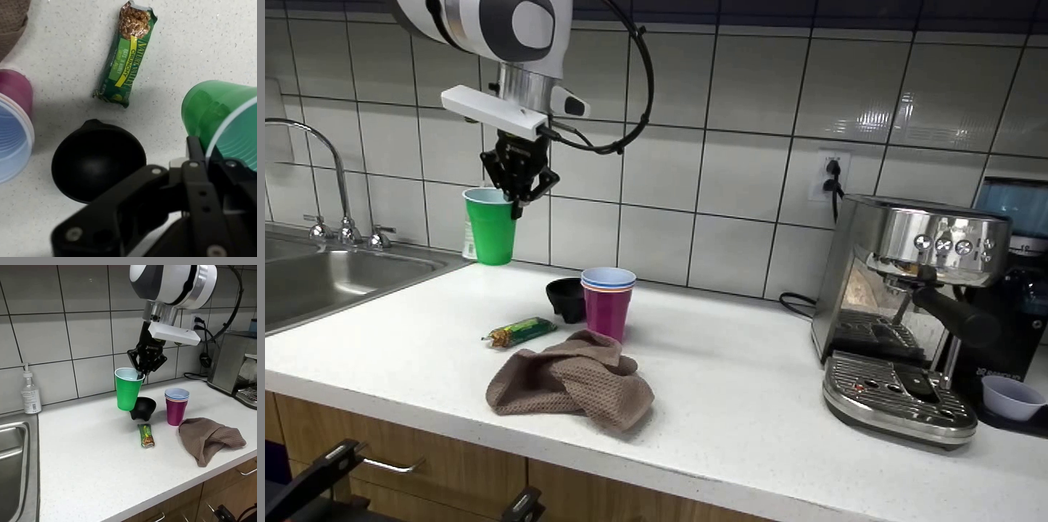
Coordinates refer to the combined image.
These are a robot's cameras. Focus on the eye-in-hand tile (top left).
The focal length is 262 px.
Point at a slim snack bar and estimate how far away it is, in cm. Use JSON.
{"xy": [125, 56], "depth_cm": 32.6}
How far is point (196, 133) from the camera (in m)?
0.186
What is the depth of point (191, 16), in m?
0.345
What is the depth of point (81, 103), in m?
0.366
